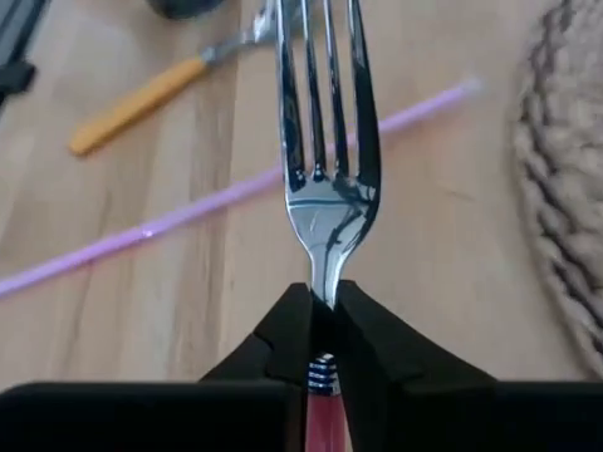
| the point at (x=425, y=147) range from camera | 185 millimeters |
| d(the fork located at (x=322, y=163), the point at (x=425, y=147)) | 95 millimeters |
| which farther the point at (x=160, y=289) vs the fork located at (x=322, y=163) | The point at (x=160, y=289) |
| the point at (x=387, y=396) range from camera | 64 millimeters |
| which nearer the point at (x=587, y=160) vs the point at (x=86, y=43) | The point at (x=587, y=160) |
| the point at (x=509, y=87) depth from viewpoint | 190 millimeters |
| depth of the point at (x=380, y=229) | 172 millimeters |
| the point at (x=587, y=160) ↔ the point at (x=86, y=43) distance | 322 millimeters |
